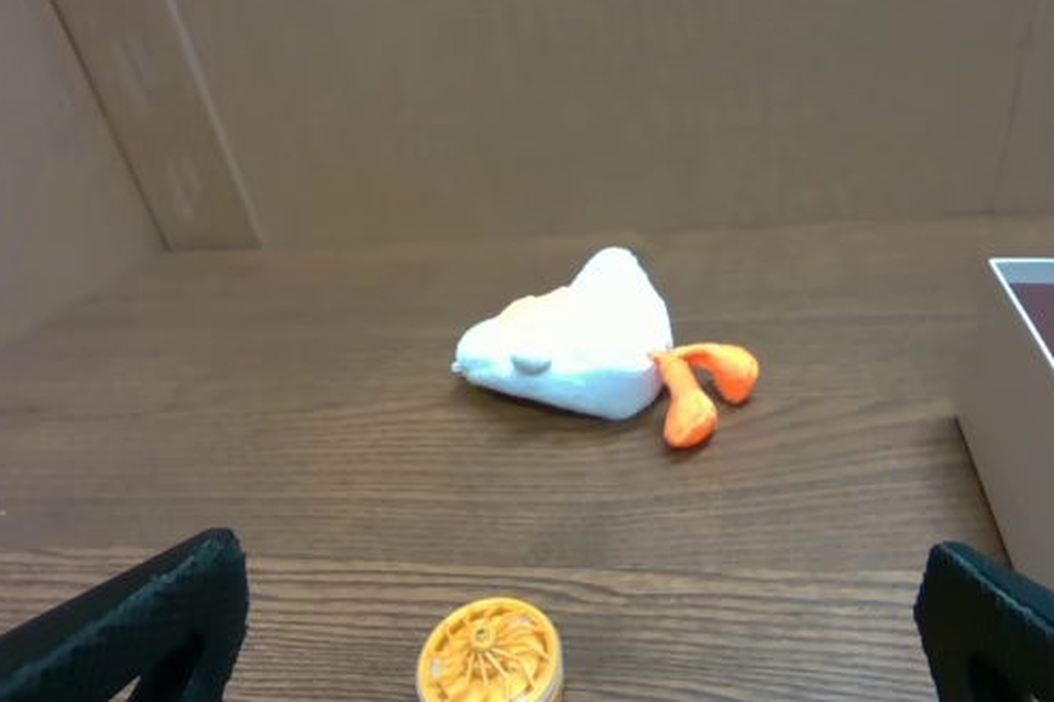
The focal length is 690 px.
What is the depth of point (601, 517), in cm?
32.6
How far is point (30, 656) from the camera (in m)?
0.060
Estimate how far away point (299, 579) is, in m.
0.311
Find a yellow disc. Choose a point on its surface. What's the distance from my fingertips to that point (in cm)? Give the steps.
Where the fingertips would meet: at (581, 566), depth: about 9.5 cm
Yellow disc: at (492, 647), depth: about 24.6 cm
Ahead = object depth - fingertip depth = 24.6 - 9.5 = 15.1 cm
Right of the fingertips: about -3.3 cm
Down from the fingertips: about 8.3 cm
Total distance = sqrt(ahead^2 + right^2 + down^2) = sqrt(15.1^2 + (-3.3)^2 + 8.3^2) = 17.5 cm
